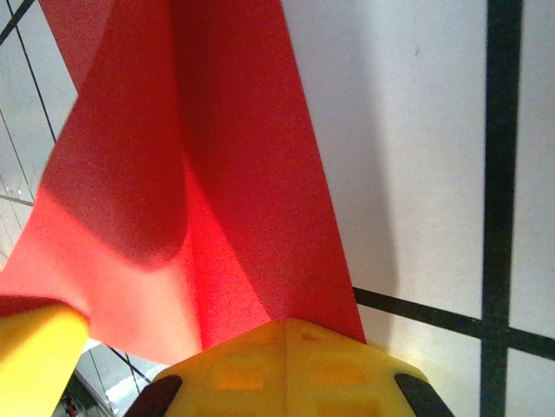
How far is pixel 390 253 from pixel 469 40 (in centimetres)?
3.7

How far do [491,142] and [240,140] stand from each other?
51mm

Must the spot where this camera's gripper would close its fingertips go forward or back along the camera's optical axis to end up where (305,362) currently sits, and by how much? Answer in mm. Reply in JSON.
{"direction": "back", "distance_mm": 25}

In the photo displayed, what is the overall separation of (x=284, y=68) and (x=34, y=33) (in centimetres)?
14.6

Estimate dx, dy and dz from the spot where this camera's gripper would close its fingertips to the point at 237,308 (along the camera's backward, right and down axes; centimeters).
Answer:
(-1.2, -1.4, -0.5)

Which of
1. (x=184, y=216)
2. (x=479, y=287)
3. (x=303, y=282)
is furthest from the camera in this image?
(x=184, y=216)

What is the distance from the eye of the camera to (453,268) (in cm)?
5.8

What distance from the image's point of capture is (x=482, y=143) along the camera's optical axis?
4.9cm

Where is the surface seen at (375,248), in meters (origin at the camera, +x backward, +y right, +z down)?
(-0.067, 0.019, 0.007)

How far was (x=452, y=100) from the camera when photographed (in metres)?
0.05

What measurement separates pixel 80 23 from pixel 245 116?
0.285ft

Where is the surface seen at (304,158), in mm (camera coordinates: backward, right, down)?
(-71, 6, -11)

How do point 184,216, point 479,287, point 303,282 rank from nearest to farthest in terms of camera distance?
1. point 479,287
2. point 303,282
3. point 184,216

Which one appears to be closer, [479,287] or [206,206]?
[479,287]

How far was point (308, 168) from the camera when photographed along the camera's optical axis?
0.07m

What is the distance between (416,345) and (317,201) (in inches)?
1.37

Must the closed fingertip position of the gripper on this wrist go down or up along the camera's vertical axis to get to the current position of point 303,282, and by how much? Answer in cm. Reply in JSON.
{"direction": "up", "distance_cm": 1.7}

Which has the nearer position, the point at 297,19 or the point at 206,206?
the point at 297,19

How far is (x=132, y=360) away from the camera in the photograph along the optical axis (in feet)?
0.69

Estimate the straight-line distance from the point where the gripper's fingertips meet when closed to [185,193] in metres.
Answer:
0.05

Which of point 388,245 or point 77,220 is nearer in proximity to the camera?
point 388,245

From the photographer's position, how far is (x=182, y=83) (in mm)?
85

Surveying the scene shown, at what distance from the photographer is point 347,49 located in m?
0.06

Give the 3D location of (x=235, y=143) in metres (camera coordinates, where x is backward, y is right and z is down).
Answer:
(-0.081, -0.010, -0.016)

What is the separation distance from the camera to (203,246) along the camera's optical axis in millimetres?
106

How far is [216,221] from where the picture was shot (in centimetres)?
9.7

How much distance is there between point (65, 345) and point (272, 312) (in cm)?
6.1
